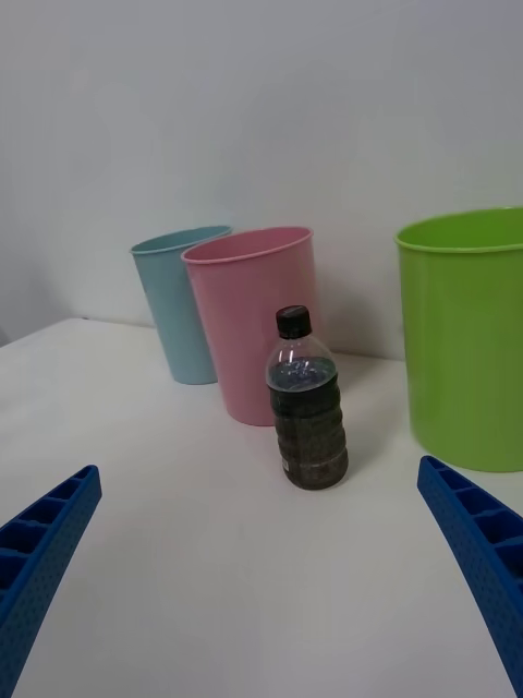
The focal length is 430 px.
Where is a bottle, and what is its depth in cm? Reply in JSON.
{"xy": [311, 410], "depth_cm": 39.2}
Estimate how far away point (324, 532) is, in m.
0.382
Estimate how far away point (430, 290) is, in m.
0.360
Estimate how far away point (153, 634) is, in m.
0.325
